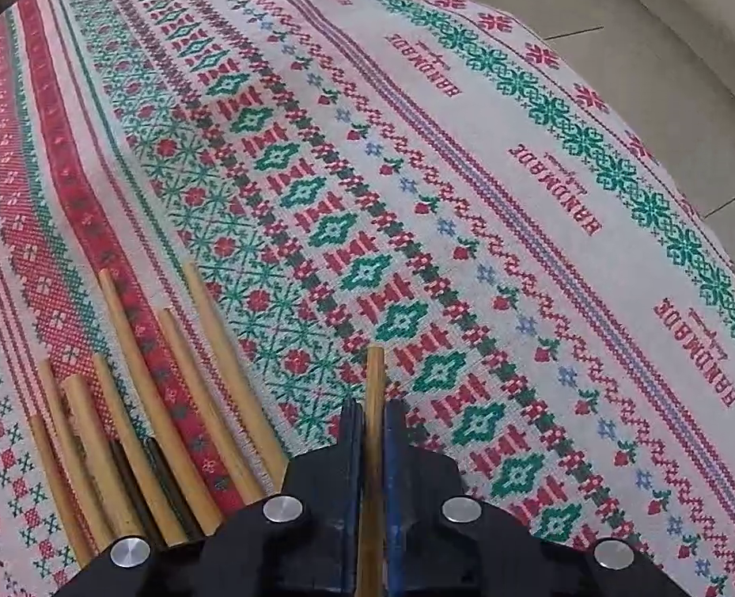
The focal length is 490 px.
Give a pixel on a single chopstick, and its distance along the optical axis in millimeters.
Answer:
[373, 379], 126 millimeters

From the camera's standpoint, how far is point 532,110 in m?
0.164

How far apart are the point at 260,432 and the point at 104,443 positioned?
1.98 inches

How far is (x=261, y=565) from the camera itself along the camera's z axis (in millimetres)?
64

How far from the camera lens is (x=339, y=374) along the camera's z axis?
0.134m

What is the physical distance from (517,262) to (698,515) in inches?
3.83

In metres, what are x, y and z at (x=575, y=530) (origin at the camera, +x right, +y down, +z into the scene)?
(0.056, 0.063, 0.113)

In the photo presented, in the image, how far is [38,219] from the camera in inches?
5.93

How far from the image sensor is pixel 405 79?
0.171 meters

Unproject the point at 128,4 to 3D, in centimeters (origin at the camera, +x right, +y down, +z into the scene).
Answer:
(-12.6, -15.3, 19.9)

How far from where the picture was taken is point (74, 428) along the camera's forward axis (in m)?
0.131

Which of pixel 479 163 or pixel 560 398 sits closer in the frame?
pixel 560 398

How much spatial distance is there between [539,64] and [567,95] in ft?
0.065

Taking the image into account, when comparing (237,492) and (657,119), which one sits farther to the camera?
(657,119)

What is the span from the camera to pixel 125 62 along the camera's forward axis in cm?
17.8

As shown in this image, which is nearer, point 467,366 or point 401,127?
point 467,366

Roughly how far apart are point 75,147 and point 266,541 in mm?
166

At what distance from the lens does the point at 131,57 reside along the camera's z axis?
17.9 cm

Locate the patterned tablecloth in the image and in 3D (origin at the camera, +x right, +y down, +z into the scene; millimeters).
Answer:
(534,173), at (56, -42, 154)
